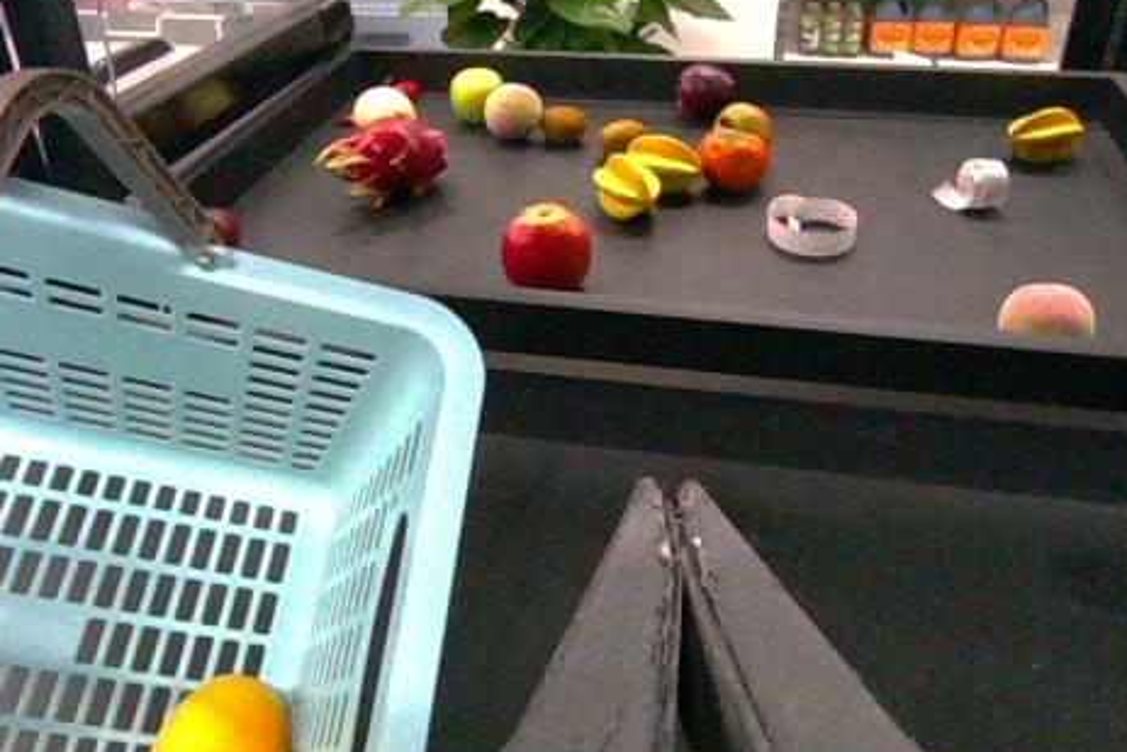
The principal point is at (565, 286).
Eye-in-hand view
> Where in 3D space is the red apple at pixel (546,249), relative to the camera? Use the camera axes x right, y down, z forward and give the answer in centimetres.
(-2.0, -3.8, 98.5)
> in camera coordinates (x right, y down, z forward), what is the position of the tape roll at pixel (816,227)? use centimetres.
(29.1, -6.9, 112.5)
